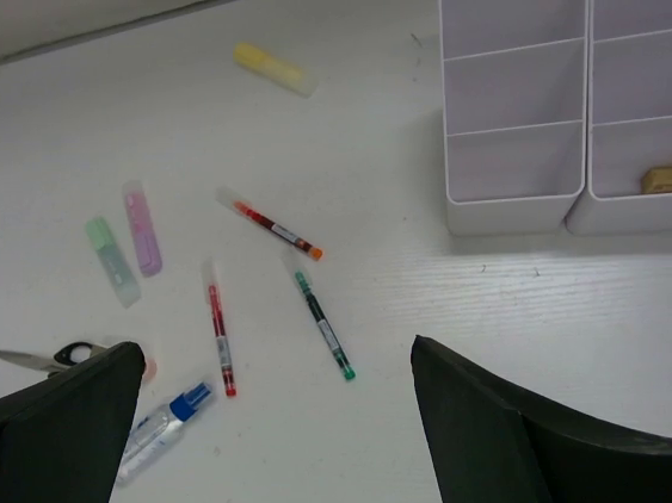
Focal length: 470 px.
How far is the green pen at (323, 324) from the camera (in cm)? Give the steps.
Physical span ≈ 13.9 cm
Edges: (287, 252), (351, 379)
Apparent span = √((351 - 287)² + (379 - 252)²) = 142 px
Distance from the camera = focal length × physical span / apparent span = 470 × 13.9 / 142 = 46.0 cm
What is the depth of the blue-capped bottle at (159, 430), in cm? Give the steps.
Physical span ≈ 3.6 cm
Edges: (147, 416), (171, 444)
Apparent span = √((171 - 147)² + (444 - 416)²) = 37 px
Distance from the camera = focal length × physical span / apparent span = 470 × 3.6 / 37 = 45.7 cm
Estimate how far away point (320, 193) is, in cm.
47.7
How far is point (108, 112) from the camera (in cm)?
59.9
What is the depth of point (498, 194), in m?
0.42
